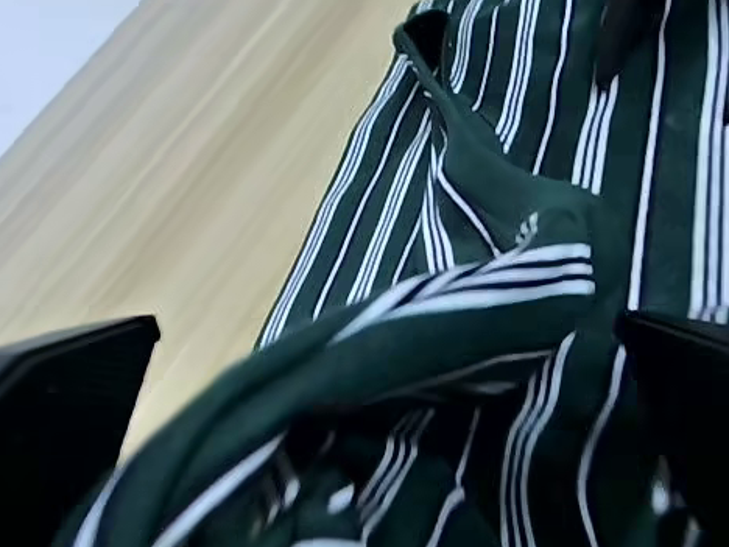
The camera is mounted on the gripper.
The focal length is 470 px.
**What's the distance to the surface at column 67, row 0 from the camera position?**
Depth: 0.570 m.

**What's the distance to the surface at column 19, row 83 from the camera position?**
Depth: 0.556 m.

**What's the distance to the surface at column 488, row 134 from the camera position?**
Depth: 0.178 m.

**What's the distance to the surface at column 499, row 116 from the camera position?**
Depth: 0.204 m.

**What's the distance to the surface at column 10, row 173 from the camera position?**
Depth: 0.513 m.

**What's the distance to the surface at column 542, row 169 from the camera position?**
Depth: 0.176 m.

